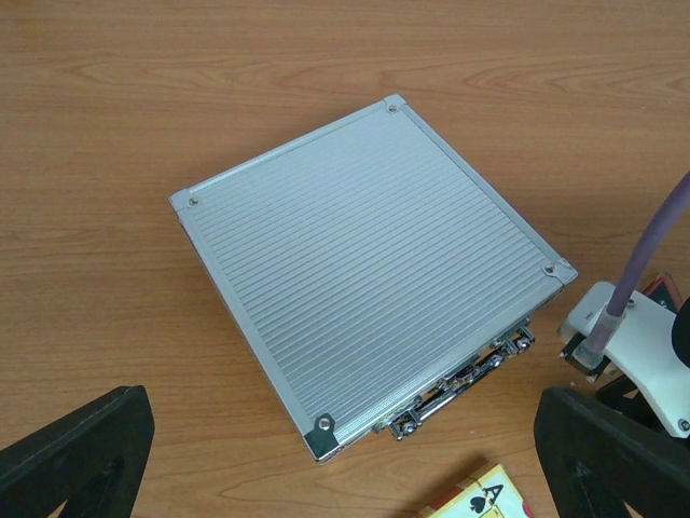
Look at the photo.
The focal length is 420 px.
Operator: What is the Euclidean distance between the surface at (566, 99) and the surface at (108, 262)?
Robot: 481 mm
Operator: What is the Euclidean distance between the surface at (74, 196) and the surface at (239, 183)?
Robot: 170 mm
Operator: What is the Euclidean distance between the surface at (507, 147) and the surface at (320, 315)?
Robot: 281 mm
